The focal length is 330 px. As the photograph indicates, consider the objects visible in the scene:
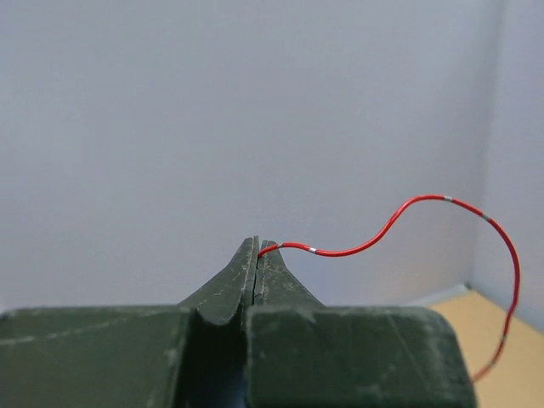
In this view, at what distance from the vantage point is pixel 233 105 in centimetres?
64.7

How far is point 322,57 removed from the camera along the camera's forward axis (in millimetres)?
671

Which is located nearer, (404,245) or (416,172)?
(416,172)

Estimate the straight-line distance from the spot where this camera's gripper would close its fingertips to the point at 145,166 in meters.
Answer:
0.55

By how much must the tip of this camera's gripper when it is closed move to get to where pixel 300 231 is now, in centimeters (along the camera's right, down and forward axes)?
(6.9, 3.9, 65.6)

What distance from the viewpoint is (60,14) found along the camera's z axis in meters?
0.51

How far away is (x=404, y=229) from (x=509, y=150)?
12.82 inches

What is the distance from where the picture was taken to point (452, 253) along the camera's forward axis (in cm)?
100.8

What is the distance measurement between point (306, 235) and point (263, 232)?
112mm

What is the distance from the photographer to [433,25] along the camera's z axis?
0.73 metres

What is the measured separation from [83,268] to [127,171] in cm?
21.9

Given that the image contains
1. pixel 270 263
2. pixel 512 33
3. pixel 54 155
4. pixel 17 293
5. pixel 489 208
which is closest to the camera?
pixel 270 263

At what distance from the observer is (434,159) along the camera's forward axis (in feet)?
2.83

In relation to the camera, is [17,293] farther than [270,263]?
Yes

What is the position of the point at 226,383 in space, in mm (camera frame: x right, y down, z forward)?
(-9, 33, 63)

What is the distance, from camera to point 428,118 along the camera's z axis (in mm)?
813

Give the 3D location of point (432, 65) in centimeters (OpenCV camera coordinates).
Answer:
(36.5, -33.0, 76.2)

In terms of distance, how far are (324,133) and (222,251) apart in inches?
13.65

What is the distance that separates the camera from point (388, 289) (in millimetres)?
971

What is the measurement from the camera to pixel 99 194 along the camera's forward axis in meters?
0.62

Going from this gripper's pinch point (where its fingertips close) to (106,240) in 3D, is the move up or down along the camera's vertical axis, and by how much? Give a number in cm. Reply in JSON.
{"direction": "down", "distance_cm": 4.6}

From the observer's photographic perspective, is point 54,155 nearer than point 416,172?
Yes

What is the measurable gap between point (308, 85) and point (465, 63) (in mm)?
415

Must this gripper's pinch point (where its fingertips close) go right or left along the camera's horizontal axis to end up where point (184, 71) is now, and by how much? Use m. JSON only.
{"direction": "left", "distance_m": 0.155}

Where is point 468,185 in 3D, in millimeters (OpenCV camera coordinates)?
(551, -65, 936)

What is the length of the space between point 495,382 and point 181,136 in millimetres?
841

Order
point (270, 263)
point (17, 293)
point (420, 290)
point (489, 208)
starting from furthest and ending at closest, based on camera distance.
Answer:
point (420, 290) > point (489, 208) > point (17, 293) > point (270, 263)
